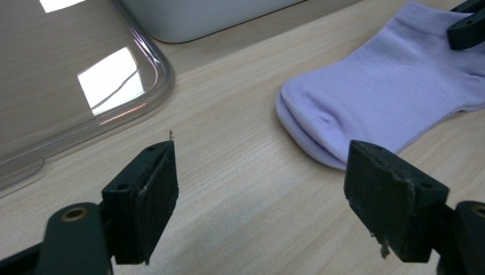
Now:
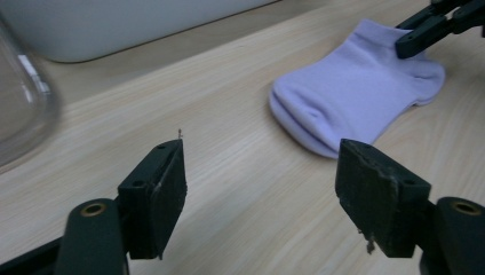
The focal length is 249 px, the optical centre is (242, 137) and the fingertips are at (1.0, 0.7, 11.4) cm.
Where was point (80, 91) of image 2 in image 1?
[184, 65]
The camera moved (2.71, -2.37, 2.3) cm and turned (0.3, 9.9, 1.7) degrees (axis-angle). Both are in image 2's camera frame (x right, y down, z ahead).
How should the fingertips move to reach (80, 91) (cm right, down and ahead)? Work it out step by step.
Same point in image 1: (184, 65)
Lens distortion: small
Without the rotation = (184, 65) rotated by (-0.3, -9.9, -1.7) degrees = (134, 65)
Shift in x = 134 − 80 = 54 px
Pixels from centre = 134 − 242 = -108 px
Depth = (focal length × move right − pixels from centre × move ahead) ÷ shift = (249 × 2.71 − (-108) × 2.3) ÷ 54 = (674.79 − (-248.4)) ÷ 54 = 923.19 ÷ 54 = 17.1 cm
Right of the camera = (x − centre x) × depth ÷ focal length = (80 − 242) × 17.1 ÷ 249 = -11.1 cm
Down from the camera = (y − centre y) × depth ÷ focal length = (91 − 137) × 17.1 ÷ 249 = -3.2 cm
From the fingertips = (right, down, depth) − fingertips = (-11.1, -3.2, 17.1) − (1.0, 0.7, 11.4) = (-12.1, -3.9, 5.7) cm
Between the fingers? no
